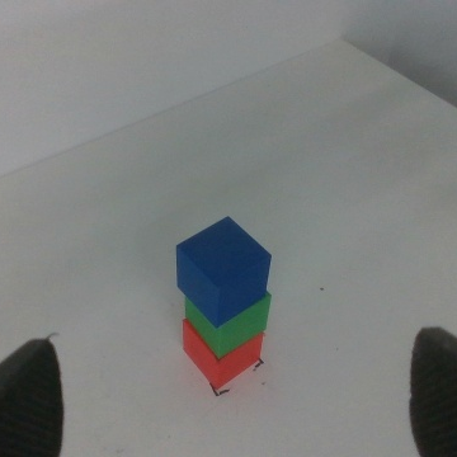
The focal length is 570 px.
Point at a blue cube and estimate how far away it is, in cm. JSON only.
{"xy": [224, 260], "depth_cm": 40.6}
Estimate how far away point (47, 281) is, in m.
0.582
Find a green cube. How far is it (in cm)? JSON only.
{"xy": [224, 337], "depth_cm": 44.7}
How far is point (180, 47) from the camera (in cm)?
71.3
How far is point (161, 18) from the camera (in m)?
0.671
